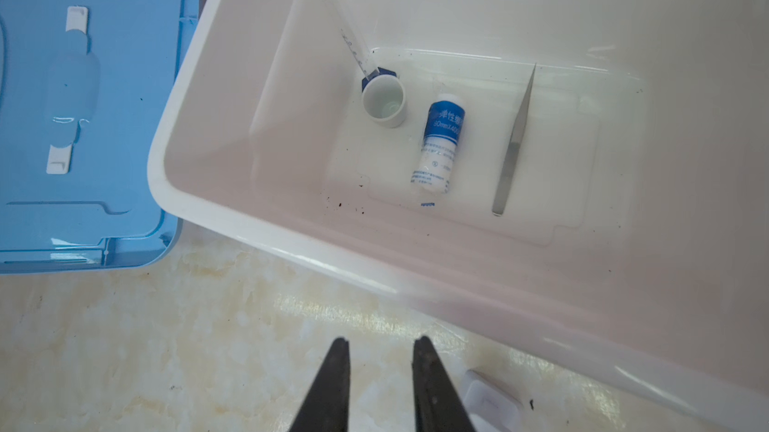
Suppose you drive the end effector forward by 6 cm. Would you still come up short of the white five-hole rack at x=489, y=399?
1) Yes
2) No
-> 1
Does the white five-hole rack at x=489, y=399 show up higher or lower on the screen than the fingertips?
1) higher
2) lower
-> 2
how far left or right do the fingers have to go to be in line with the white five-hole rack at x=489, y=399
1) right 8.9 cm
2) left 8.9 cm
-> 1
